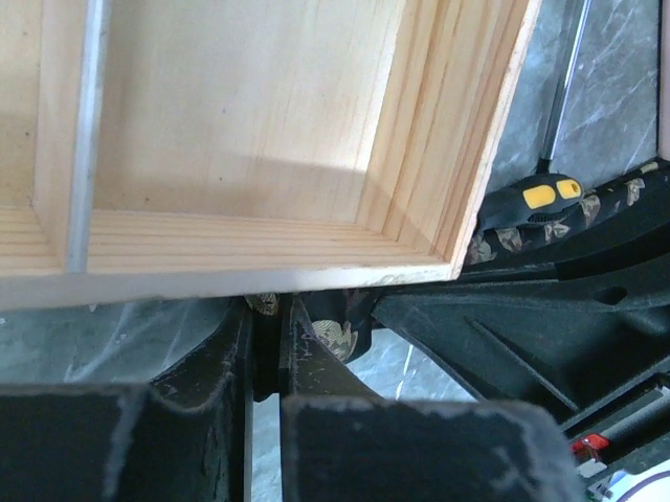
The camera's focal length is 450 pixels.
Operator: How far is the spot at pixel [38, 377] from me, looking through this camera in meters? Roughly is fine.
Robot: 0.12
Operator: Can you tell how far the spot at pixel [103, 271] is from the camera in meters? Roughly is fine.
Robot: 0.08
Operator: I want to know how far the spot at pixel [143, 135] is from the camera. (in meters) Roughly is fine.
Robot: 0.12
